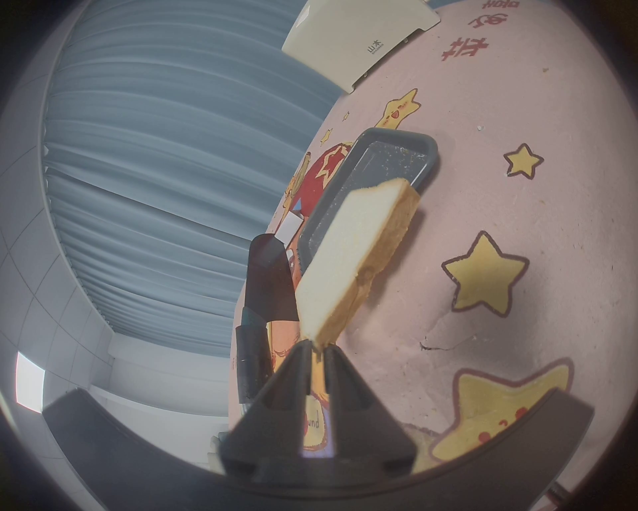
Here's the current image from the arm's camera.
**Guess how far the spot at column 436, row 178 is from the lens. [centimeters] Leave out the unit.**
8.6

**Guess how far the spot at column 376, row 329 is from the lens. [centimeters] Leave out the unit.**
9.8

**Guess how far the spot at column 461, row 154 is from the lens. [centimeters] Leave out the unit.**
7.3

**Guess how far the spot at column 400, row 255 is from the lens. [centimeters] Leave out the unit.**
9.8

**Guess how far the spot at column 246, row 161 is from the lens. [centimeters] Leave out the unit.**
78.4

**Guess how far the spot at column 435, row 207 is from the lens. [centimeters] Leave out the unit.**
8.4

